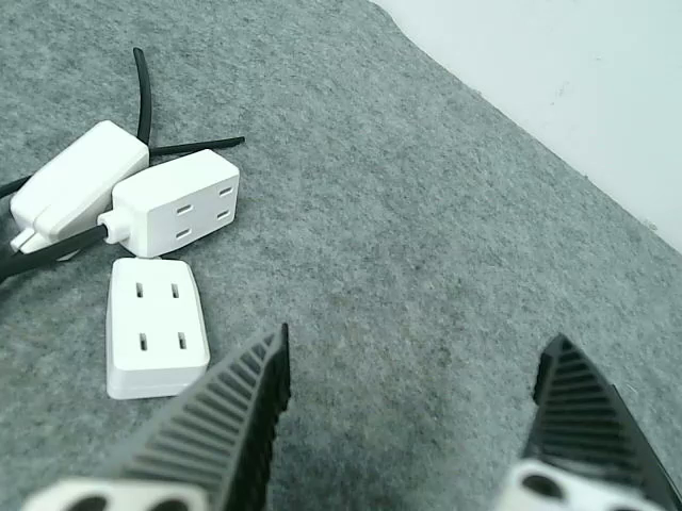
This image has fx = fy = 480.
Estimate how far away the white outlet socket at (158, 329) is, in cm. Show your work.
True span ≈ 4.8 cm
Edges: (158, 259), (158, 396)
Apparent span = 396 - 259 = 137 px
Distance = focal length * true span / apparent span = 480 * 4.8 / 137 = 16.8 cm
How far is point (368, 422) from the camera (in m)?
0.202
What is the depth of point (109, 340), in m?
0.158
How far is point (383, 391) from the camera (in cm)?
21.3
